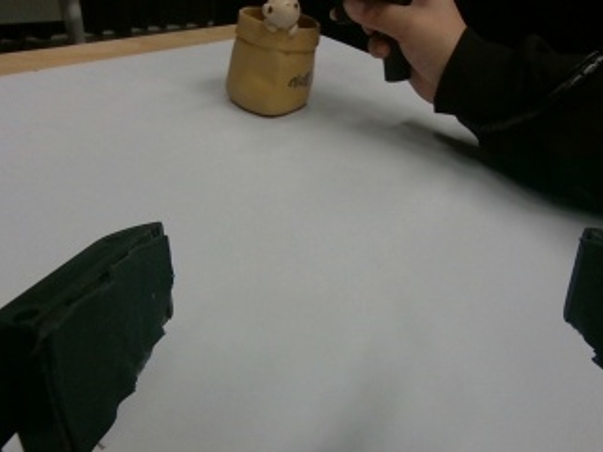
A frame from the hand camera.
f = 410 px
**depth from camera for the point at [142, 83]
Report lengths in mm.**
393 millimeters, roughly.

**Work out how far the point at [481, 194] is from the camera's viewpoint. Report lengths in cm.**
Around 33.8 centimeters.

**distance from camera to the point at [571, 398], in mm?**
Roughly 195 millimeters from the viewpoint.

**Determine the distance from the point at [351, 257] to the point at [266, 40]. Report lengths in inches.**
Estimated: 8.1 inches.

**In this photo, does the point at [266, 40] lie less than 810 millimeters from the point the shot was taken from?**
Yep

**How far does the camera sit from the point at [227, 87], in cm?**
Depth: 38.6 centimeters.

